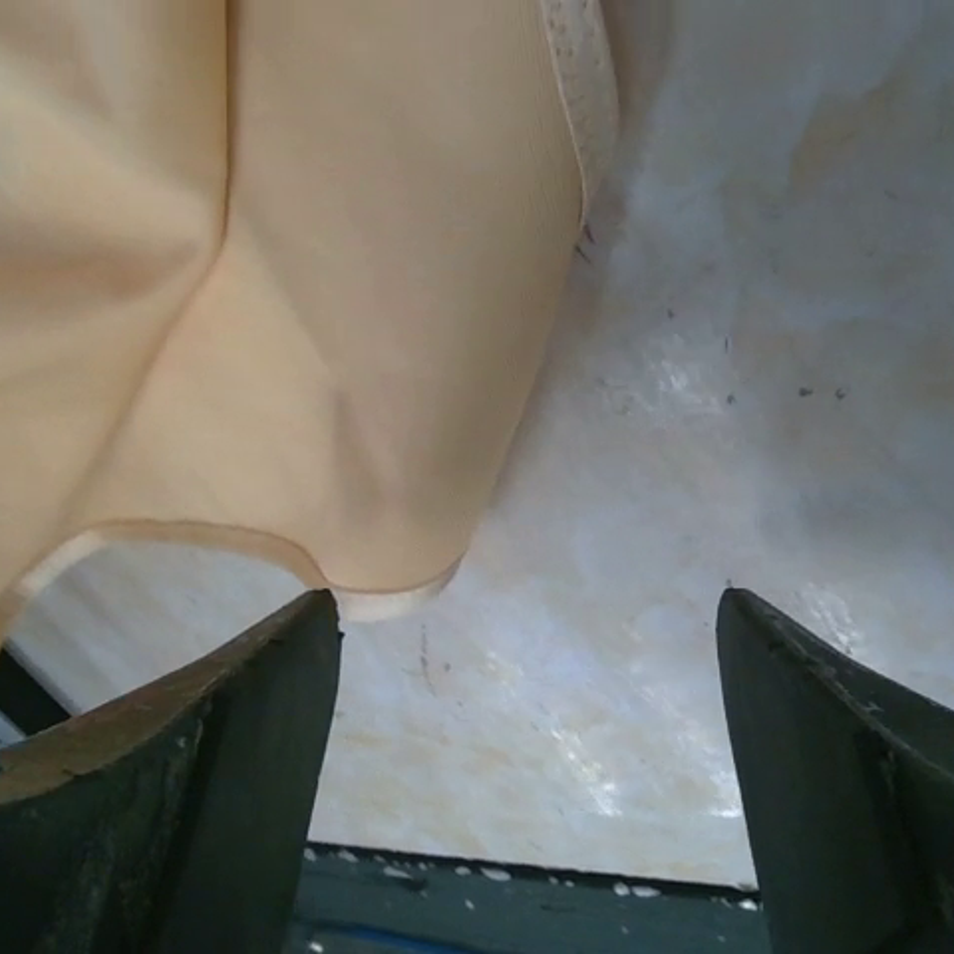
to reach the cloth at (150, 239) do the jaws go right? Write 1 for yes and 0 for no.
0
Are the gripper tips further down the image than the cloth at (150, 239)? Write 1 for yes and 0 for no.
1
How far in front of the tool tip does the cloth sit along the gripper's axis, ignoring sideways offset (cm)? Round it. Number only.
7
